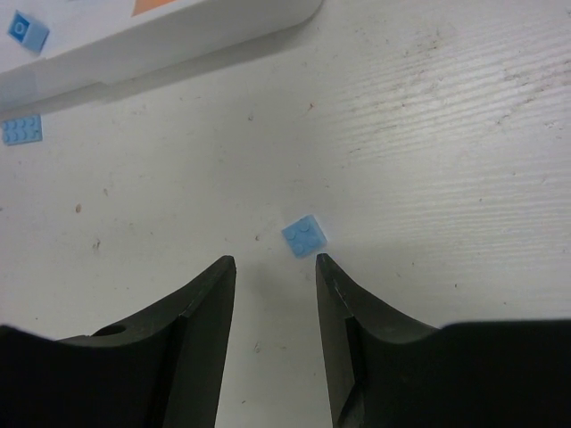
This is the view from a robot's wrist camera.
To shift the view from the blue cube at 28,31 toward the small blue brick at 304,235, should the camera pan right or left?
Answer: right
A cursor meant for the small blue brick at 304,235 was placed on the blue cube at 28,31 by mistake. Which direction, as seen in this photo, corrects it: left or right?
Answer: right
